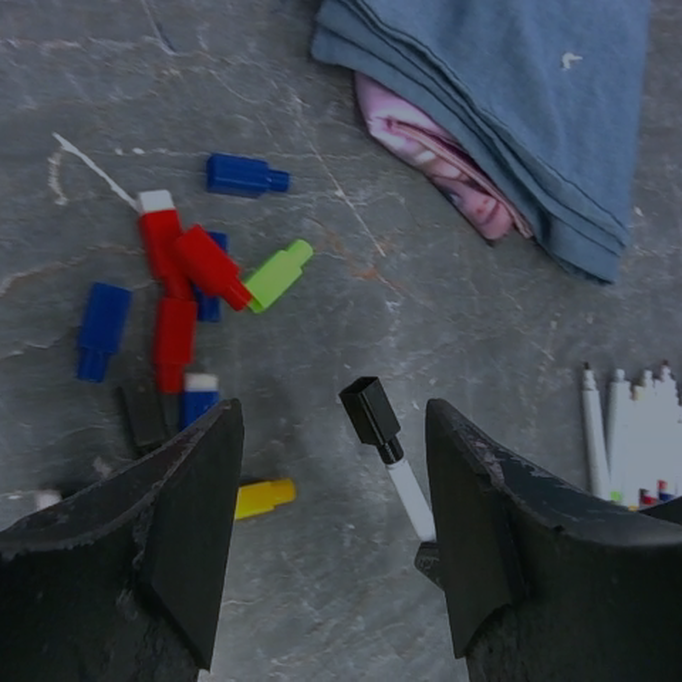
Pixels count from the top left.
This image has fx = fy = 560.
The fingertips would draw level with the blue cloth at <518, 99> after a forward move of 179 millimetres.
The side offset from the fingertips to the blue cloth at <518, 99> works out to 89 millimetres to the right.
